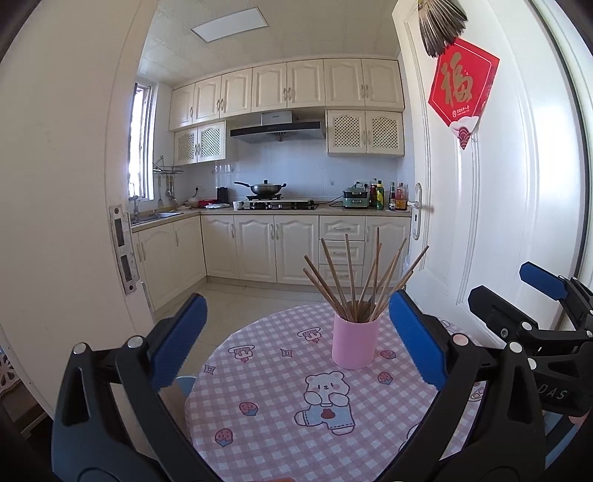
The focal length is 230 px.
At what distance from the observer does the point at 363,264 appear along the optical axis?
196.3cm

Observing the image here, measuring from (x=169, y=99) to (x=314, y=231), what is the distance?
7.607 ft

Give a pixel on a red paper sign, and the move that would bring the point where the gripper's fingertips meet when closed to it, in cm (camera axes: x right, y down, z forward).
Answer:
(461,87), offset (49.8, -46.5, 33.2)

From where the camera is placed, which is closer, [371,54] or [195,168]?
[371,54]

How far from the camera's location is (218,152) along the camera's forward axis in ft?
7.483

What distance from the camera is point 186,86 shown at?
82.31 inches

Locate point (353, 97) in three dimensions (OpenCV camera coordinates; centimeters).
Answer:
(50.7, -121.3, 183.5)

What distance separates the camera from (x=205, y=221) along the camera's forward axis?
7.108 ft

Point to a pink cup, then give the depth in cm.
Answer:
(355, 344), 33.4 cm

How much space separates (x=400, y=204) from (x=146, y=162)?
2613 millimetres

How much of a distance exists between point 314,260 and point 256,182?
44.30 inches

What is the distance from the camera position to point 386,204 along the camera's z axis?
2036mm

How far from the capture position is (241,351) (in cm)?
39.9

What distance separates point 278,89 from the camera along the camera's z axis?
1.935m

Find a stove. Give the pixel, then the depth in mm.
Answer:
(276, 204), 2163 mm

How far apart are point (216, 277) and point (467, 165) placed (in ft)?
7.702

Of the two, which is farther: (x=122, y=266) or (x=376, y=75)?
(x=376, y=75)

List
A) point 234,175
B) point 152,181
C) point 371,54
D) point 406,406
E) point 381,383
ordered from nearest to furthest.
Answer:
point 406,406 → point 381,383 → point 371,54 → point 152,181 → point 234,175

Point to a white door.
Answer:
[500, 204]

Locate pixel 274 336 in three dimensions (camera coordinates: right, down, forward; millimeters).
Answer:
(-51, 232, 455)

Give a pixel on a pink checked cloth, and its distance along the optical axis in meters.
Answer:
(282, 415), 0.250 meters

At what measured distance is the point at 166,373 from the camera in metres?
0.065
